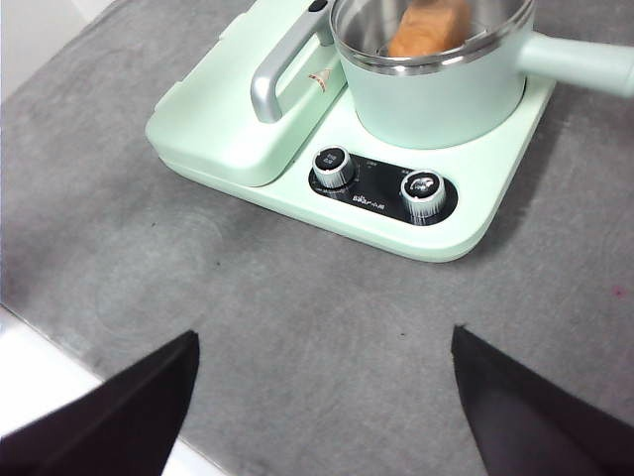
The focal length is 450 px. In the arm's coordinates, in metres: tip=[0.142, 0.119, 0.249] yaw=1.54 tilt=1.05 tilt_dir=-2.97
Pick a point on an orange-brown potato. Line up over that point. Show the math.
Orange-brown potato: pixel (428, 30)
Spot straight below the gripper: below the image
Error right in the image: about 0.052 m
Error up in the image: about 0.284 m
Image right, in the arm's axes = (cos(yaw), sin(yaw)) = (cos(1.54), sin(1.54)) = (0.031, 1.000)
Image up, in the arm's axes = (-sin(yaw), cos(yaw)) = (-1.000, 0.031)
Move = error right * image right + error up * image up = 0.052 * (0.031, 1.000) + 0.284 * (-1.000, 0.031) = (-0.282, 0.061) m
Goal = tip + move = (0.142, 0.119) + (-0.282, 0.061) = (-0.140, 0.180) m
Distance to move = sqrt((-0.282)^2 + 0.061^2) = 0.289 m
Lined up before moving (within 0.02 m)? 0.289 >= 0.02, so no
